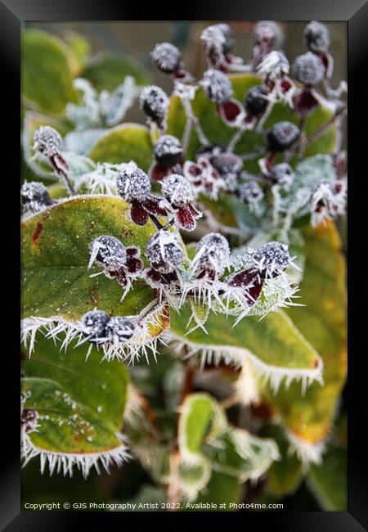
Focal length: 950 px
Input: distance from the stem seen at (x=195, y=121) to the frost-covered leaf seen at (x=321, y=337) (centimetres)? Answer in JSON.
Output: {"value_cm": 7.8}
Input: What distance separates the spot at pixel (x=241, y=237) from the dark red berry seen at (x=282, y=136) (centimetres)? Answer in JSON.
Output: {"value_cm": 2.8}
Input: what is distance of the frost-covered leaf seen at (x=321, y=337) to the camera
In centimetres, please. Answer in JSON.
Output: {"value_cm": 27.9}
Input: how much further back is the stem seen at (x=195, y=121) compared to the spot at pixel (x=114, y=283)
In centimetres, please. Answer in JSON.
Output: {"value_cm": 3.7}
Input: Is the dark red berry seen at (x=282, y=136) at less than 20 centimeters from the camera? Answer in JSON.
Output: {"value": false}
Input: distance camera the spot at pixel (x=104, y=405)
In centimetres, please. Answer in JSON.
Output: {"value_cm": 24.2}
